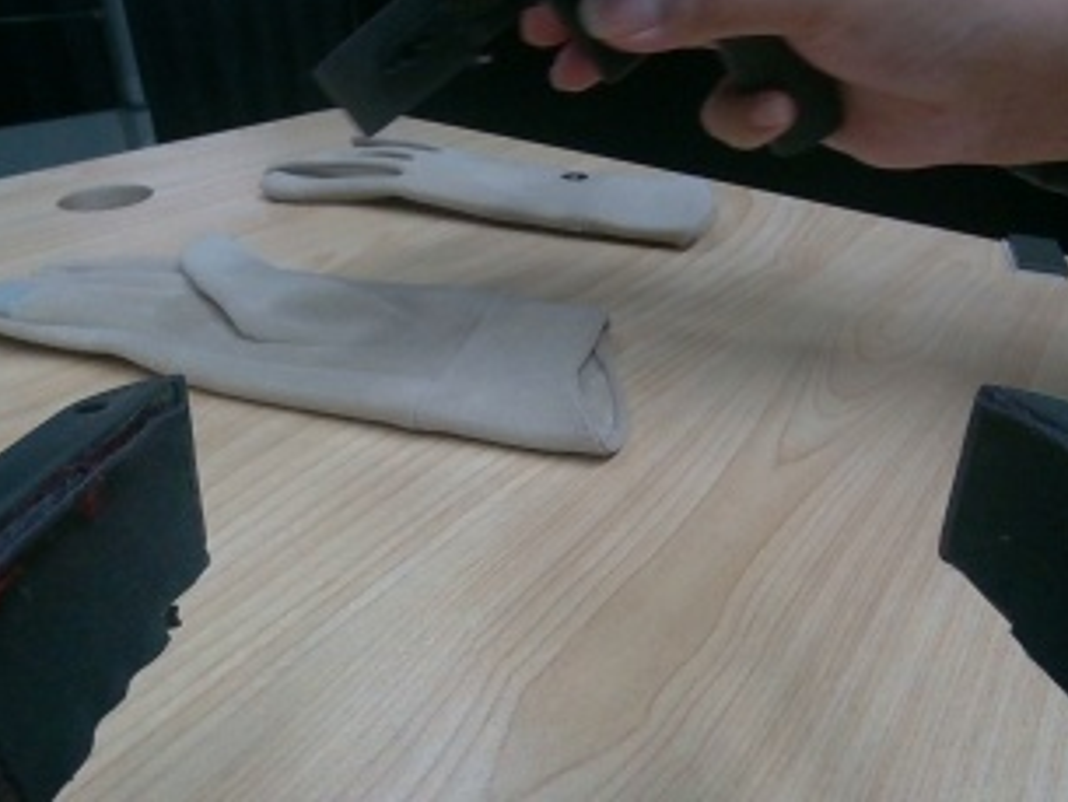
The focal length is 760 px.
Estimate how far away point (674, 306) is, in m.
0.307
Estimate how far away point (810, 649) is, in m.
0.163
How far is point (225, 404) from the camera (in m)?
0.245
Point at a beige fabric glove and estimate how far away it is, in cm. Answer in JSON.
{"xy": [646, 208], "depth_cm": 37.7}
